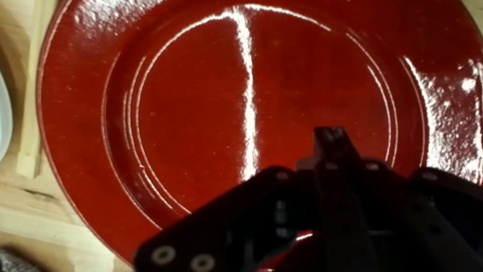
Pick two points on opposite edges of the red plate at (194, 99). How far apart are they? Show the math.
Real size: about 24.1 cm
Edge pixels: (42, 120), (477, 27)
Apparent size = sqrt((477 - 42)^2 + (120 - 27)^2) = 445 px
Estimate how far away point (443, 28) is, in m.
0.17
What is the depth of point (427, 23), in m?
0.17
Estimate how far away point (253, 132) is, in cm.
21.0
